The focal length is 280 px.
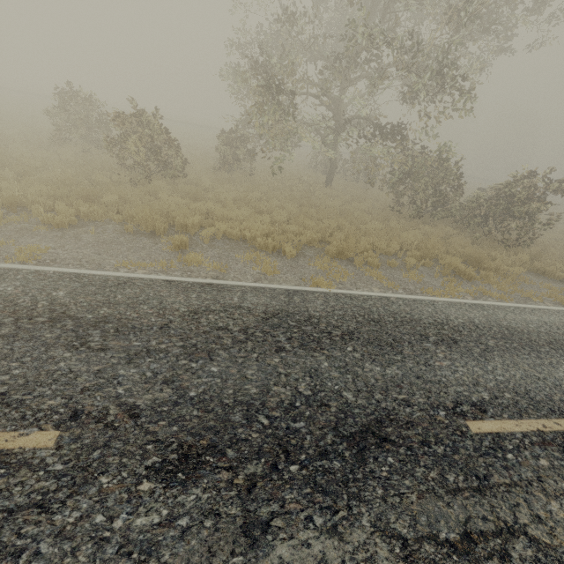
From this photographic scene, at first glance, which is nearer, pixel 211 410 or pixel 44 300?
pixel 211 410

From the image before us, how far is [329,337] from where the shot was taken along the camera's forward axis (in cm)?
522

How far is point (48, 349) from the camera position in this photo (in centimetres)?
393

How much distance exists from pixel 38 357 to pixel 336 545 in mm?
4212

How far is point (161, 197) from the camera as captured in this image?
10.4 metres

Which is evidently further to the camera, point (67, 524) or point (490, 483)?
point (490, 483)

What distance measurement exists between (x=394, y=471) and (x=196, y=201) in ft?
35.5

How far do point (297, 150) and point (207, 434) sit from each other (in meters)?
35.0

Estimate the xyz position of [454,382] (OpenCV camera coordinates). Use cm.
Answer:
(289, 170, 474)

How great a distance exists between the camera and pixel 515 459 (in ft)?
12.2

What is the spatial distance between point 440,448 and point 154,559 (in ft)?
11.1

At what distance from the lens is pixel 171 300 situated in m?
5.41

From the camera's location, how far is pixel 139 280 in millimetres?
5879

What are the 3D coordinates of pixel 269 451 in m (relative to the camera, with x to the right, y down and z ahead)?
(-0.15, 1.95, 3.24)

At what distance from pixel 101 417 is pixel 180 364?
1099mm

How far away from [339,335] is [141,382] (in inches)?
133

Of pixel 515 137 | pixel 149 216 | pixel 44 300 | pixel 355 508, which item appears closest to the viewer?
pixel 355 508

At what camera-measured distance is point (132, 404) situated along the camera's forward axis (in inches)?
136

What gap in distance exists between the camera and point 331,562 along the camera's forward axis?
252cm

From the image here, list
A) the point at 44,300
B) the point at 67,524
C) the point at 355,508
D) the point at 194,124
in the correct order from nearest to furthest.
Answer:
1. the point at 67,524
2. the point at 355,508
3. the point at 44,300
4. the point at 194,124

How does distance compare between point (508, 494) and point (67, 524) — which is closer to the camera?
point (67, 524)

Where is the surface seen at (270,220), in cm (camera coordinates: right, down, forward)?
(-44, -244, 1123)

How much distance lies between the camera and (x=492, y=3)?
10.7m
